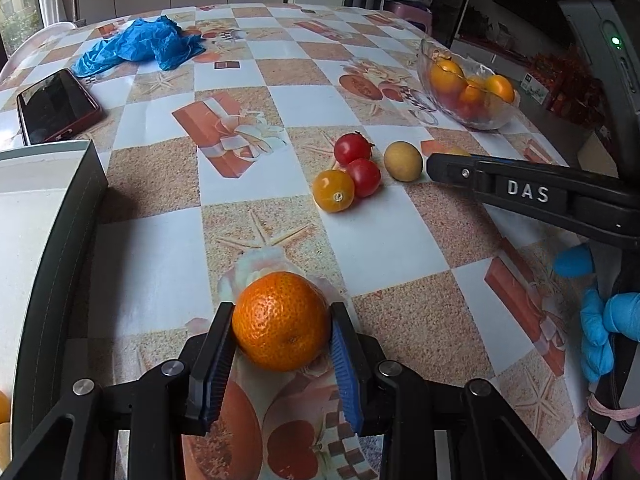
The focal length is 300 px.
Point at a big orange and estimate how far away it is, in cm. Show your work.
Position in the image: (280, 315)
Edge pixels: (259, 278), (303, 366)
Apparent span = sqrt((303 - 259)^2 + (366 - 278)^2) = 98 px
Physical span ≈ 3.5 cm
Depth = focal length * physical span / apparent span = 300 * 3.5 / 98 = 10.7 cm
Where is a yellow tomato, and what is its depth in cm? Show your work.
Position in the image: (332, 186)
Edge pixels: (333, 169), (333, 212)
Apparent span = 212 - 169 = 43 px
Physical span ≈ 2.3 cm
Depth = focal length * physical span / apparent span = 300 * 2.3 / 43 = 16.0 cm
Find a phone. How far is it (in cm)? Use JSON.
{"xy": [56, 108], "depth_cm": 20.5}
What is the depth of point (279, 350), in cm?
9.7
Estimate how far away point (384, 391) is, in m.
0.07
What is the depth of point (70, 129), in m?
0.19
